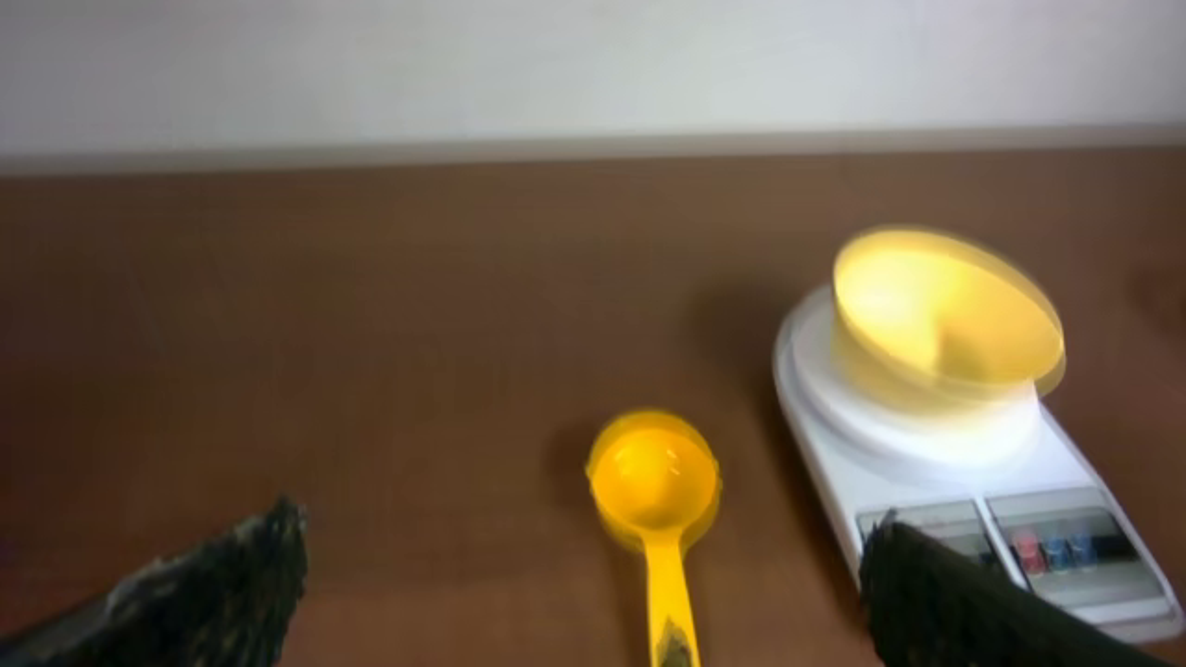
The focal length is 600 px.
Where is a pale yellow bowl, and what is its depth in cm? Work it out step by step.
Location: (946, 314)
Edges: (838, 315), (1057, 315)
Apparent span = 1057 − 838 = 219 px
Actual span ≈ 12.4 cm
Distance from the camera = focal length × actual span / apparent span = 600 × 12.4 / 219 = 34.0 cm
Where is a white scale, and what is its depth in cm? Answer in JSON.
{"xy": [986, 478], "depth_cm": 32.3}
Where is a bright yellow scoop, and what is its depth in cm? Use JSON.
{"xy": [653, 464], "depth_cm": 32.9}
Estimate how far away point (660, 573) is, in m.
0.284
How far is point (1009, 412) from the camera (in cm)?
33.5
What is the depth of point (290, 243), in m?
0.470
